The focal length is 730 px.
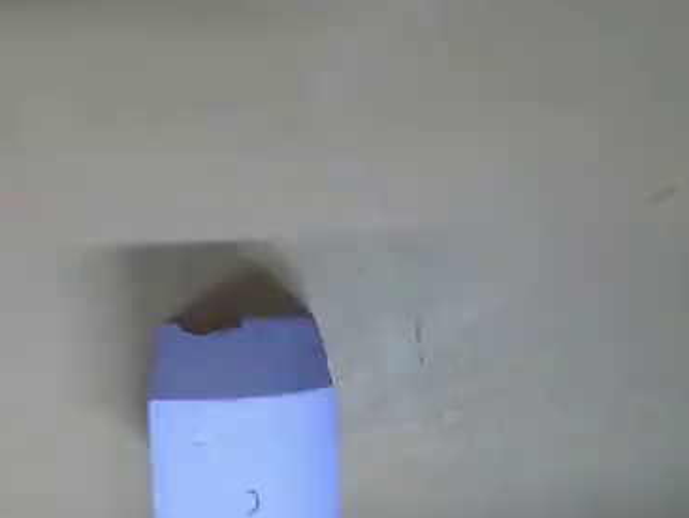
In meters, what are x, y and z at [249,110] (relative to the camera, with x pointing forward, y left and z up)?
(0.250, 0.033, 0.051)

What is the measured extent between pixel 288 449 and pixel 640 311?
0.533ft

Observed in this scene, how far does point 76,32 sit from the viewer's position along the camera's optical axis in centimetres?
23.1

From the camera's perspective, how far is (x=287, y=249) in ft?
0.875

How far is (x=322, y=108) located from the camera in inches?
10.01

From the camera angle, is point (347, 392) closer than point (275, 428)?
No

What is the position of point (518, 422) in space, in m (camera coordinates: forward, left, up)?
(0.307, -0.071, -0.068)

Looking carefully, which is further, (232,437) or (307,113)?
(307,113)

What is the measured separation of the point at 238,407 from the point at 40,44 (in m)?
0.134

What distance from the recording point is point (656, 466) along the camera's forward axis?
1.072 feet

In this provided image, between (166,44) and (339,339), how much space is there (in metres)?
0.124

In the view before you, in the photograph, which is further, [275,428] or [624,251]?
[624,251]

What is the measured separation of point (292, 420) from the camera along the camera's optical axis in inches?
8.47

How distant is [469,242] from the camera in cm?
27.9

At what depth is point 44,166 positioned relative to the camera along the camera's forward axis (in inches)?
9.51

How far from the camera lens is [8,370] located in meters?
0.259
